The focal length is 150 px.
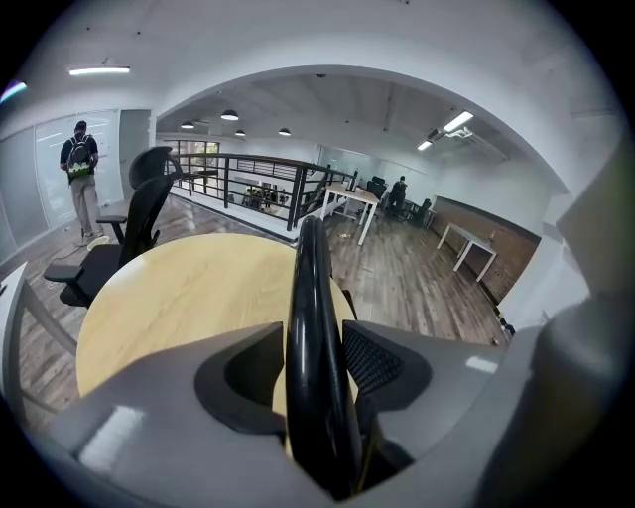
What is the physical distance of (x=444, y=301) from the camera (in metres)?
1.489

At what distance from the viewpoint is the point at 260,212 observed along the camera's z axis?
7.331ft

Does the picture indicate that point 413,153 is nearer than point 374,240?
No

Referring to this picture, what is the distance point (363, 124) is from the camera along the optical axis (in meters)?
4.202

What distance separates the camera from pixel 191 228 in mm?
1722

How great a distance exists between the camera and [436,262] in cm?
246.5

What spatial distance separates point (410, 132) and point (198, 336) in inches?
260.66

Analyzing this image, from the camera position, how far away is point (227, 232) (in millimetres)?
1834

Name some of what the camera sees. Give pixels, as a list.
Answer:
- person [79, 168]

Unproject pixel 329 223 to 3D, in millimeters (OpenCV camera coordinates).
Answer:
(338, -513, 2902)

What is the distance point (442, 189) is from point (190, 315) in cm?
673.1

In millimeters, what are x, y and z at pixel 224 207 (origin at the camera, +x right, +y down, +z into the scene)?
(-1478, -705, 2261)

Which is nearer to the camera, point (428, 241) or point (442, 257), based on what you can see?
point (442, 257)

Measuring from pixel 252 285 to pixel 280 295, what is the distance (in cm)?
6.7

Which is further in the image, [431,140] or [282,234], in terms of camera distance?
[431,140]

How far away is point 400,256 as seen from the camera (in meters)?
2.320

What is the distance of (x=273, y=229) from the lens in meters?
1.976

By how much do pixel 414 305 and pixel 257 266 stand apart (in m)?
1.658
